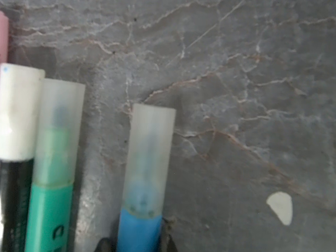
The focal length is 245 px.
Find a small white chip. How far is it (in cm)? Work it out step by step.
Location: (279, 207)
Edge pixels: (273, 193), (292, 218)
Apparent span = √((292 - 273)² + (218 - 193)²) = 31 px
Physical span ≈ 1.1 cm
Depth = focal length × physical span / apparent span = 245 × 1.1 / 31 = 8.7 cm
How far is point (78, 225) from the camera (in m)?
0.100
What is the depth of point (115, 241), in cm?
9.8
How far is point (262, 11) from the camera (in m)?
0.090
